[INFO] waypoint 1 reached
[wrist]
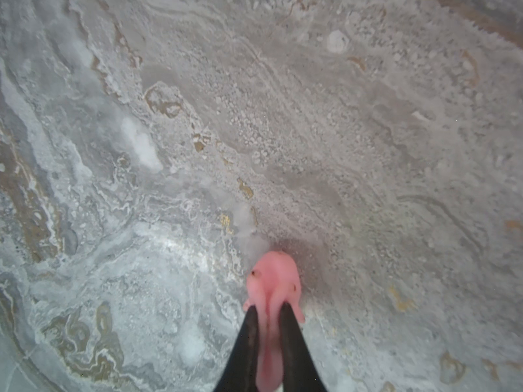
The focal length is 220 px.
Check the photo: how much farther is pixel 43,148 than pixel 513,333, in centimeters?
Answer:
about 2.3 centimetres
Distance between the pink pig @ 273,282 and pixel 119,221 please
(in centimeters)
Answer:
about 9.6 centimetres
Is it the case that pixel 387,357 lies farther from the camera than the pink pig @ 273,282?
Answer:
yes
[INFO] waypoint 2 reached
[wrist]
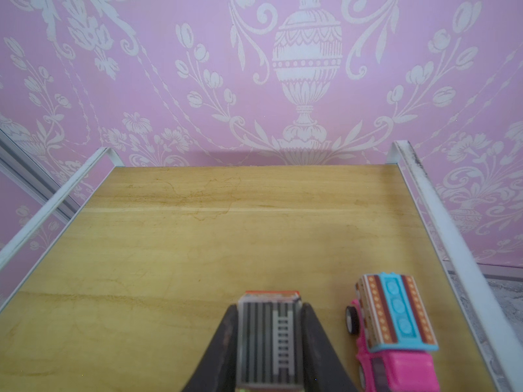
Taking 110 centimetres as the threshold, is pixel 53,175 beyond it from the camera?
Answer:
no
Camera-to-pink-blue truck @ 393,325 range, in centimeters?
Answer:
about 9.3 centimetres
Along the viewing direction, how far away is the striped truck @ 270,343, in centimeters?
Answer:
about 7.9 centimetres
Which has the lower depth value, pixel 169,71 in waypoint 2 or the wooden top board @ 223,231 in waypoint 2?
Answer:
the wooden top board @ 223,231 in waypoint 2
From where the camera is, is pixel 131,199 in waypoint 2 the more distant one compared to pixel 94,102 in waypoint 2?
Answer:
no
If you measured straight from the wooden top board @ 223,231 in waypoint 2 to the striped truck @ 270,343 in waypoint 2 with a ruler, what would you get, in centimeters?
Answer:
about 10.2 centimetres
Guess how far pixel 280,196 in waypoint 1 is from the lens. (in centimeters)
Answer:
about 11.7 centimetres
